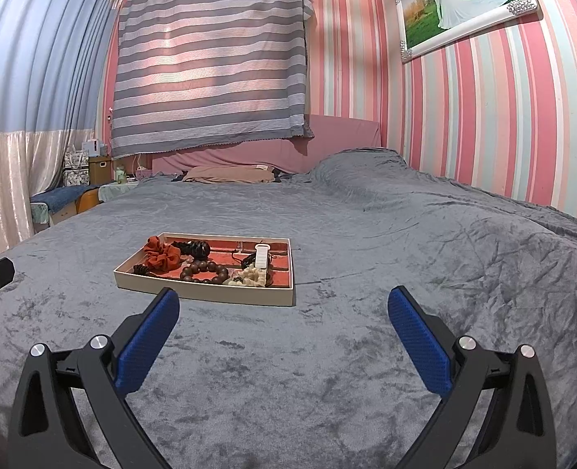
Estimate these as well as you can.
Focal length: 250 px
depth reading for the cream scrunchie @ column 251, row 276 ... 45 cm
the surface at column 328, row 84 distance from lens ... 196 cm
the small white clip @ column 262, row 255 to the cream scrunchie @ column 251, row 276 straight line ... 4 cm
the surface at column 221, row 74 depth (from camera) ... 171 cm
the small white clip @ column 262, row 255 camera depth ... 47 cm
depth at the surface at column 172, row 12 ... 142 cm
